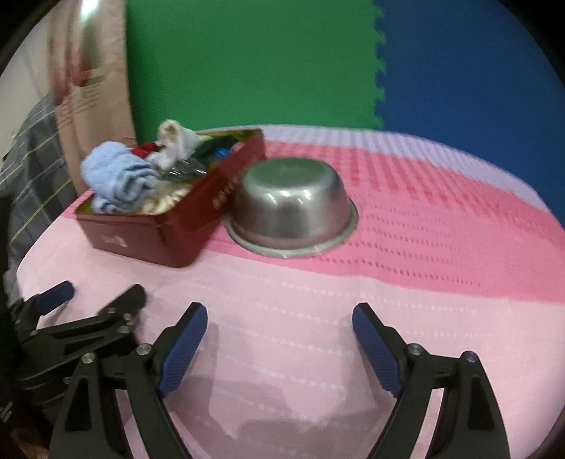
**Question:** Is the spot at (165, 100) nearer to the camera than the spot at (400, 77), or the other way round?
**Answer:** The spot at (400, 77).

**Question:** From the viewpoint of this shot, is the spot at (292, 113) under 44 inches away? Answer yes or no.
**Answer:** Yes.

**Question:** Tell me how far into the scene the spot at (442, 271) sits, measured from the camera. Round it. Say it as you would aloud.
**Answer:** Six inches.

